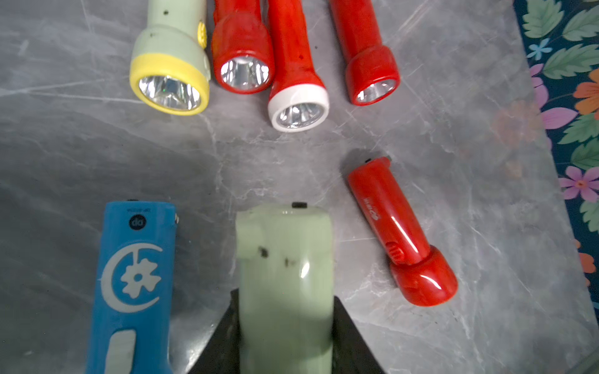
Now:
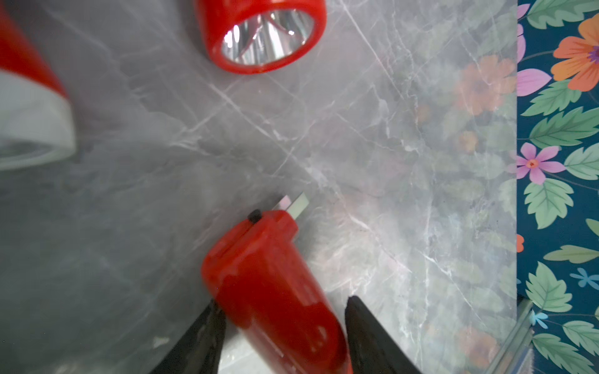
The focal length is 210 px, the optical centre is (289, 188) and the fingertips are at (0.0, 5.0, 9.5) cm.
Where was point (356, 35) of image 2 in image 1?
[407, 89]
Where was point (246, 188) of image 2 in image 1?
[359, 154]
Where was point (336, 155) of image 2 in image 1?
[401, 147]
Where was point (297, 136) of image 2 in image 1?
[381, 134]
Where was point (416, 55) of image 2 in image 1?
[446, 99]
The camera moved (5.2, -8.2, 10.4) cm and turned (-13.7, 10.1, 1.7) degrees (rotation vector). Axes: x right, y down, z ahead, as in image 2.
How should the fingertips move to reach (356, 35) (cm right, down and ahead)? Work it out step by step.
Same point in image 1: (407, 89)
Lens distortion: small, but non-square pixels can throw off triangulation
Estimated depth: about 13.1 cm
Right of the camera: about 4.2 cm
Down from the camera: about -9.0 cm
Offset = (right, down, depth) - fingertips = (4.2, -9.0, 13.1) - (0.0, 5.0, 9.5) = (4.2, -14.0, 3.6) cm
Between the fingers? no
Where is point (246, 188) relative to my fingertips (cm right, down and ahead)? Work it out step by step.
Same point in image 1: (359, 154)
Lens distortion: small
With the camera's turn undone = (359, 154) rotated by (13.7, -10.1, -1.7) degrees = (321, 100)
Disparity in y = 100 - 188 = -88 px
Pixels from centre = 100 - 188 = -88 px
Depth = (focal length * move down - pixels from centre * move ahead) / disparity = (210 * (-8.2) - (-88) * 10.4) / (-88) = (-1722 - (-915.2)) / (-88) = -806.8 / (-88) = 9.2 cm
Right of the camera = (x - centre x) * depth / focal length = (246 - 289) * 9.2 / 210 = -1.9 cm
Down from the camera = (y - centre y) * depth / focal length = (188 - 188) * 9.2 / 210 = 0.0 cm
Offset = (right, down, depth) - fingertips = (-1.9, 0.0, 9.2) - (0.0, 5.0, 9.5) = (-1.9, -5.0, -0.3) cm
Between the fingers? no
